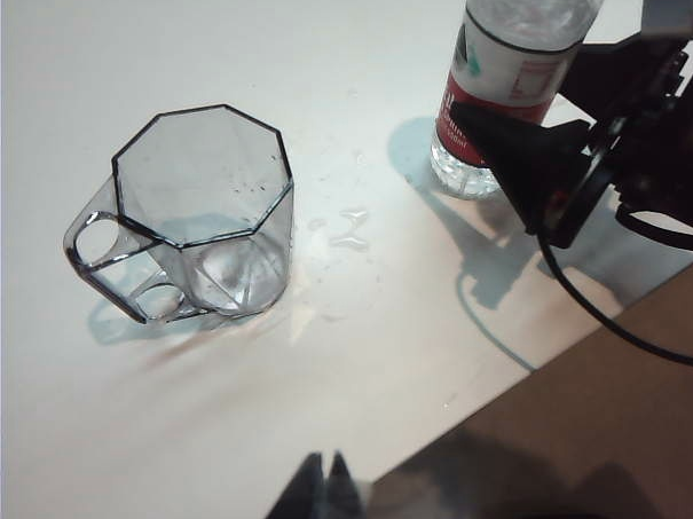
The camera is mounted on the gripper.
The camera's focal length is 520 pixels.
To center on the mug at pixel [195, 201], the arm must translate left.
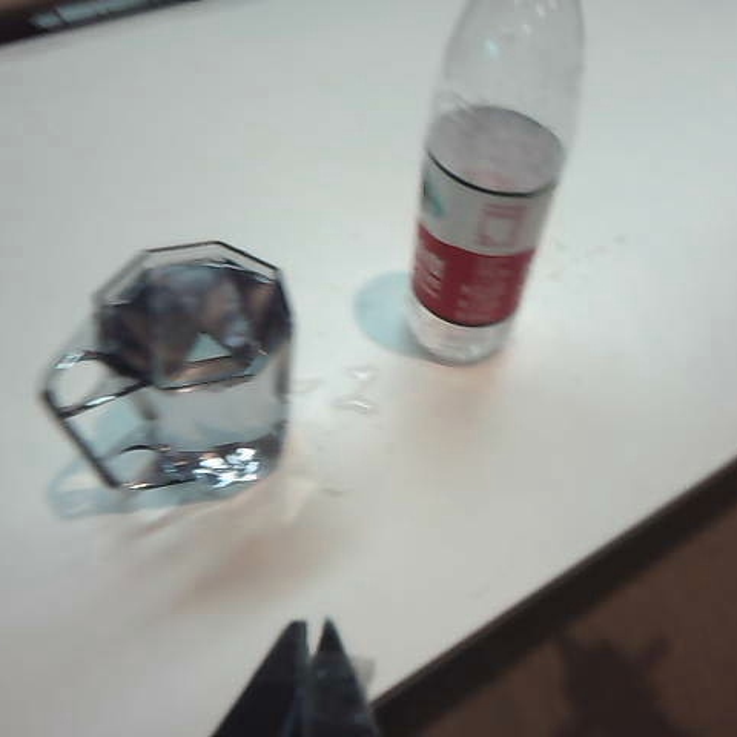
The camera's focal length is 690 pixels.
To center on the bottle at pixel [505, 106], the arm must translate right.
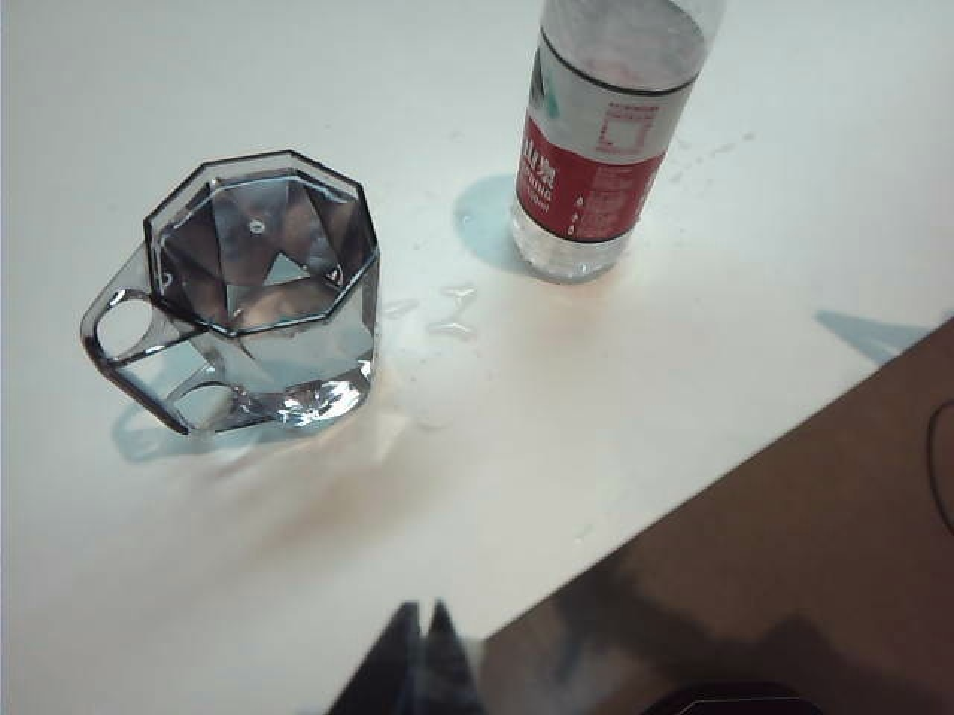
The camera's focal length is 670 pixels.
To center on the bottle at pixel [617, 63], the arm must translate right.
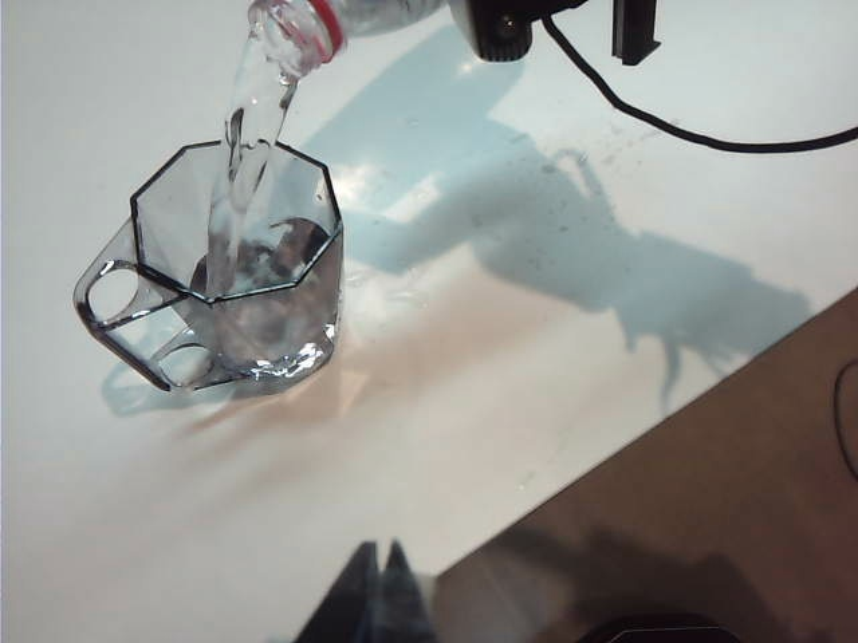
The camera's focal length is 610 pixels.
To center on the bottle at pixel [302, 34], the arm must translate left.
